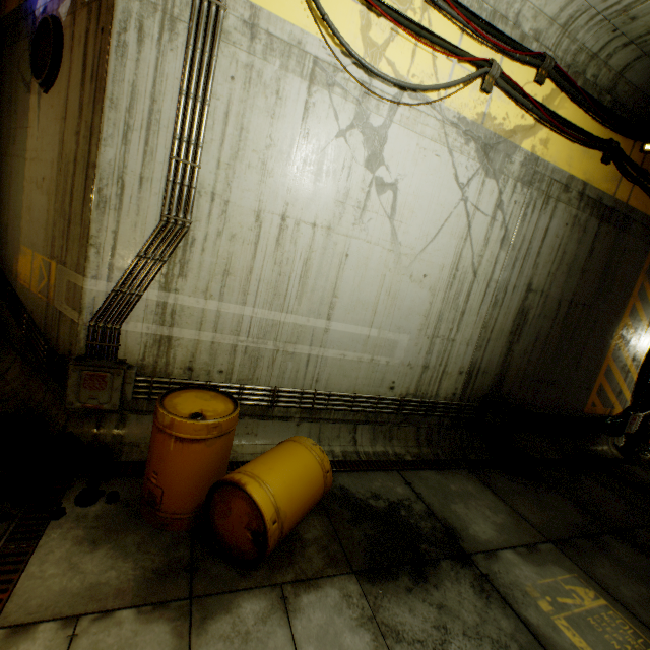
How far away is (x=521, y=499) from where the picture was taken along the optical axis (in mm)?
5184

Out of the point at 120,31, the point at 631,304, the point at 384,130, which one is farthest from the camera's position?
the point at 631,304

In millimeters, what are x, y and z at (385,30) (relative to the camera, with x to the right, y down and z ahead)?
(758, -3686, 4074)

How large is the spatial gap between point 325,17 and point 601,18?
418cm

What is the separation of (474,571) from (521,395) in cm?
417

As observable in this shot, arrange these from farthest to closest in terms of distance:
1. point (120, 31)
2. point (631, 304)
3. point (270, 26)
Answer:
point (631, 304) > point (270, 26) > point (120, 31)

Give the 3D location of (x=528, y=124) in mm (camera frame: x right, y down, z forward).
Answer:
(3221, -3173, 5141)

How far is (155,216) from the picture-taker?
3730 mm

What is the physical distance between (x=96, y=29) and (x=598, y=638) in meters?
7.92

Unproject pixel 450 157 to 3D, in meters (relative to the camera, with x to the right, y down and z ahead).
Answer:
(1.86, -2.48, 4.82)

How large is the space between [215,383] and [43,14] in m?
5.28

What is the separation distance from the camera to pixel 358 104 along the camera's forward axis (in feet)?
13.7

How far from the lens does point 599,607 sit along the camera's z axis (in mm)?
3494

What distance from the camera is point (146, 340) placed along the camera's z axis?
158 inches

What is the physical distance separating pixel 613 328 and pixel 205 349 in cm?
854

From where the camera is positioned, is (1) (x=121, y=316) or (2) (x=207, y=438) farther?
(1) (x=121, y=316)

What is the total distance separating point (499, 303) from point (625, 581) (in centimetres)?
404

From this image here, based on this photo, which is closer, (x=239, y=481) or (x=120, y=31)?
(x=239, y=481)

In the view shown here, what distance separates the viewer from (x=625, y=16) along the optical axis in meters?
4.57

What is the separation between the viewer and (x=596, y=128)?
564cm

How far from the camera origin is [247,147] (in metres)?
3.87

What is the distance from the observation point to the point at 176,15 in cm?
335
